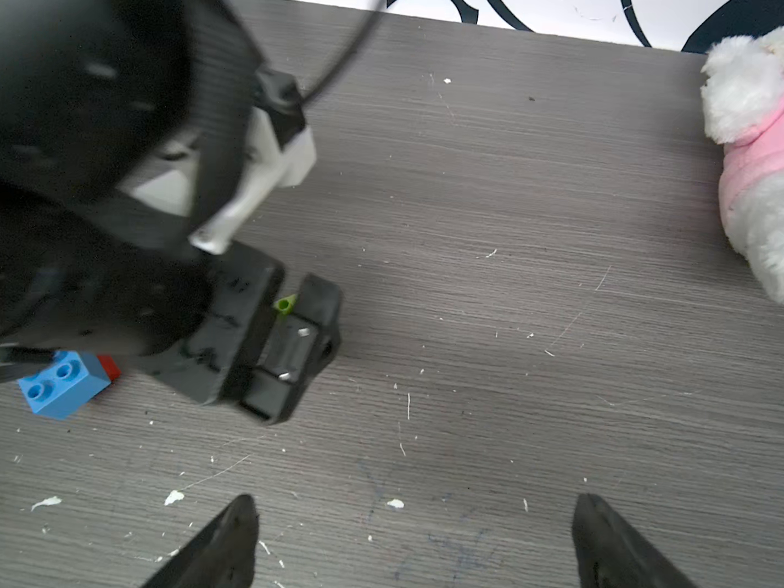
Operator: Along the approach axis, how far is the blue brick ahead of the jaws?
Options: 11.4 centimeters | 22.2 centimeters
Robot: 11.4 centimeters
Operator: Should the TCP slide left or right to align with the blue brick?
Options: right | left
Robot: left
